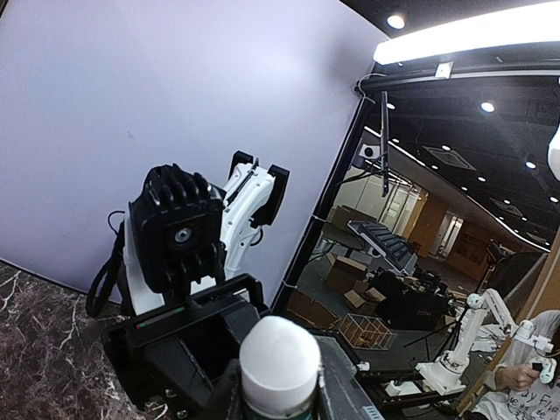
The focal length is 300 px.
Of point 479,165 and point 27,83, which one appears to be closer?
point 27,83

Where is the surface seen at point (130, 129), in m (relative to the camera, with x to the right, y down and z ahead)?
(-0.323, -0.187, 0.616)

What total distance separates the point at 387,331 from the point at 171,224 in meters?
3.01

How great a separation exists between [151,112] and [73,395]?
592mm

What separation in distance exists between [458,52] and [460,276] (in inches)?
218.88

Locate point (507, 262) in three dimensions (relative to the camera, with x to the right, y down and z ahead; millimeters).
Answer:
(2076, 457, 2072)

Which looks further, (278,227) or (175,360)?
(278,227)

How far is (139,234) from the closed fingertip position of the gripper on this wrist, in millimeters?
73

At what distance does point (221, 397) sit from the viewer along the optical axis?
6.8 cm

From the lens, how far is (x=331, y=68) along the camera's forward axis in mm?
699

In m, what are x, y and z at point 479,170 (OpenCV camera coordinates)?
(3.623, -0.720, 4.385)

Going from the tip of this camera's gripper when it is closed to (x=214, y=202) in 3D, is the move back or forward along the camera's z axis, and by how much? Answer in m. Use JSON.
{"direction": "forward", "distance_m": 0.032}

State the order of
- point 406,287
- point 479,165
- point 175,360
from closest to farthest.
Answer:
point 175,360 < point 406,287 < point 479,165

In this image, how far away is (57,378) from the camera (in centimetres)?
36.0

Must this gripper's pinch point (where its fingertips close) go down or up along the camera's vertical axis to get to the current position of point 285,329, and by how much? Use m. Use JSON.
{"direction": "up", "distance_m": 0.024}

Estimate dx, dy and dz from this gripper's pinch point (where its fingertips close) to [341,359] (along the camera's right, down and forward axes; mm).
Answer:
(200, 380, 702)

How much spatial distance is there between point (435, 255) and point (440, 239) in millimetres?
314

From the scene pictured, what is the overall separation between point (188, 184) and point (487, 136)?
4566mm

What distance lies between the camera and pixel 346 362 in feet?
2.57

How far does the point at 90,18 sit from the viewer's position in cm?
51.1

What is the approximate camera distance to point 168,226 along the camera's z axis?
11.6cm

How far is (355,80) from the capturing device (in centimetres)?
72.4

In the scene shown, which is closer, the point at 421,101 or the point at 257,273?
the point at 257,273

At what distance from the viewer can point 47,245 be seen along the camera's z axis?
0.62 m

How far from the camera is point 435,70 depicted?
457 millimetres

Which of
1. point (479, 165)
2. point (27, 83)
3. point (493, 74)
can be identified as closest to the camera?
point (493, 74)

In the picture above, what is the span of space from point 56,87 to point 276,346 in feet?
2.49
